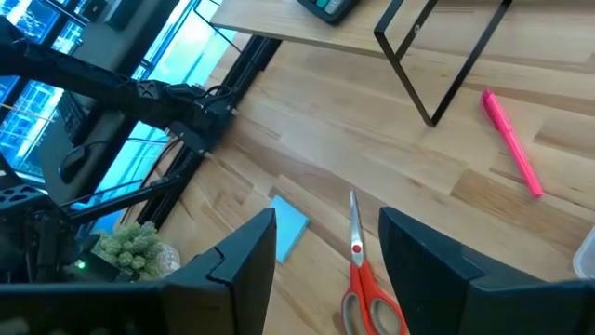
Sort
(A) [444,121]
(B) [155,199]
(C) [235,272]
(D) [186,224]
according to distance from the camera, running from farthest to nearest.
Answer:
(B) [155,199] → (D) [186,224] → (A) [444,121] → (C) [235,272]

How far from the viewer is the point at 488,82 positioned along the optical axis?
0.372 metres

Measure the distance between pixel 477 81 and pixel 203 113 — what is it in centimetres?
50.0

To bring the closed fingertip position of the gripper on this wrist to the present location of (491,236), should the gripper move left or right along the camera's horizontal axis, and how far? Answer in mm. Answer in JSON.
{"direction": "right", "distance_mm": 184}

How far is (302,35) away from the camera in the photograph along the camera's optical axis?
0.369 metres

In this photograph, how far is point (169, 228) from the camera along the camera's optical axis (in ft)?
2.074

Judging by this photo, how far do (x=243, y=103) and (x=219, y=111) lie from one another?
52mm

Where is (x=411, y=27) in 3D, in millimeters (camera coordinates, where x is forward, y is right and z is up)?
(280, 100, 132)

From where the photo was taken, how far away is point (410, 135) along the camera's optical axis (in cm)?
40.4

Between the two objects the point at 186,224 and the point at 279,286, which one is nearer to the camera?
the point at 279,286

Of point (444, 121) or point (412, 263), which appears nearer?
point (412, 263)

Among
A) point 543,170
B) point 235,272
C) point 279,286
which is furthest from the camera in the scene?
point 279,286

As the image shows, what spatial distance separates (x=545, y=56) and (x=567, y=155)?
0.417ft

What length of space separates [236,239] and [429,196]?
0.330 meters

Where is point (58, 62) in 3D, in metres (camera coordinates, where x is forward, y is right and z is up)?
(0.420, -0.347, 0.150)

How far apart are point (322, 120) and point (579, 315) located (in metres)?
0.478

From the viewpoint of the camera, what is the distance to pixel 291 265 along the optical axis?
432mm

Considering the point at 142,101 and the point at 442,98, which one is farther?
the point at 142,101

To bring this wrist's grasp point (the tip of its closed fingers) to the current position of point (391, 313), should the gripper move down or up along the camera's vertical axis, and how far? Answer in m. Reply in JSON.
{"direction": "down", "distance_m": 0.142}

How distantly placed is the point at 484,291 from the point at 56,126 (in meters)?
1.522

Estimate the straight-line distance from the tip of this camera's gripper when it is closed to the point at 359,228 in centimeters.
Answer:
29.8

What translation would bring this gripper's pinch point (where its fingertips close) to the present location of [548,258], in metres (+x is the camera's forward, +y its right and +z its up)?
(0.172, 0.219, -0.065)

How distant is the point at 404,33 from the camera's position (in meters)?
0.281

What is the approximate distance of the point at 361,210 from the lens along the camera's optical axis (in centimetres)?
40.4

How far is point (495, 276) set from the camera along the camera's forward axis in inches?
2.37

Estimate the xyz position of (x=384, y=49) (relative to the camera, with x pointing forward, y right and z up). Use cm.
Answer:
(27.8, 7.4, 11.0)

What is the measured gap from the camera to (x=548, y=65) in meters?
0.341
